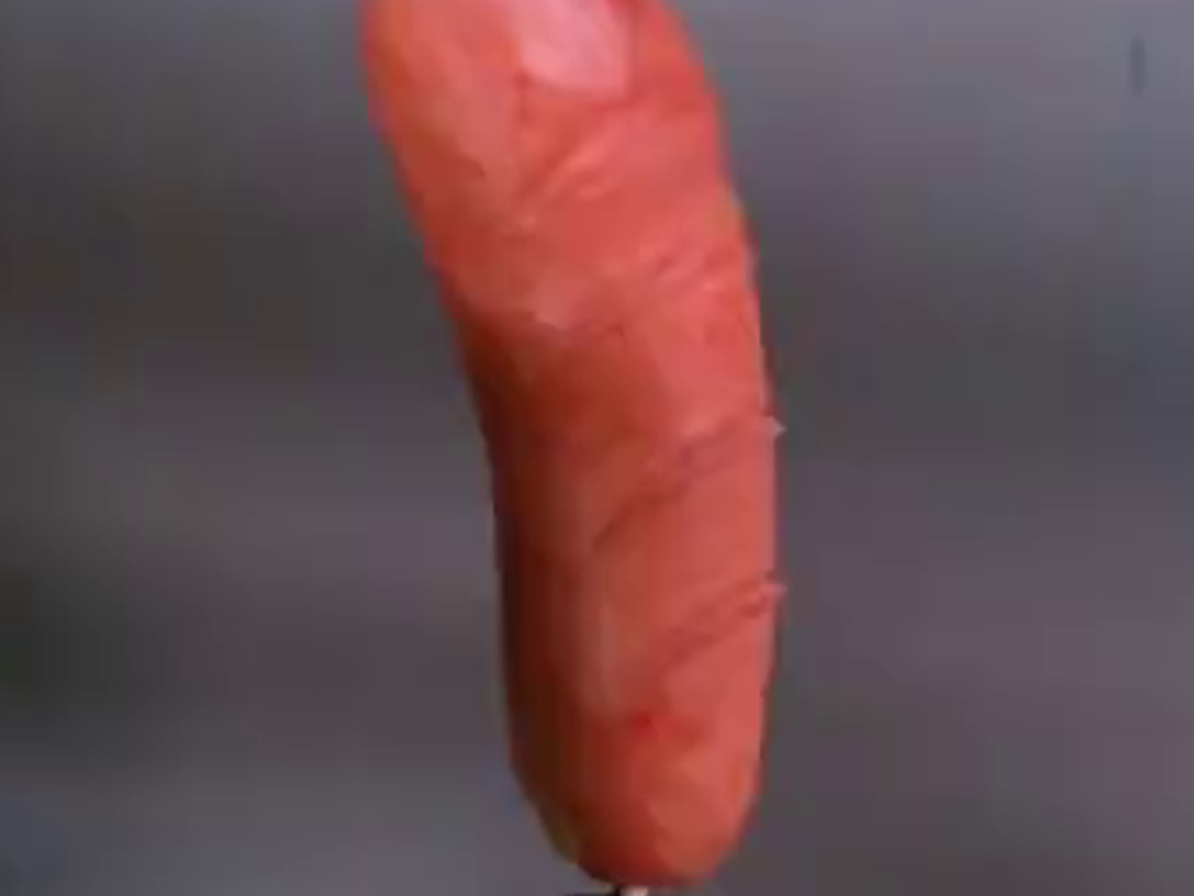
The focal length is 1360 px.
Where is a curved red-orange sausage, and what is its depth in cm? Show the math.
Pixel: (600, 376)
Opposite edges: (475, 398), (759, 336)
Size in the image = √((759 − 475)² + (398 − 336)²) = 291 px
Physical size ≈ 2.4 cm
Distance from the camera = focal length × physical size / size in the image = 1360 × 2.4 / 291 = 11.2 cm
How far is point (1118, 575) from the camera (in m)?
0.307
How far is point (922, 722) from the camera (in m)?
0.313
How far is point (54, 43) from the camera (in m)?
0.283
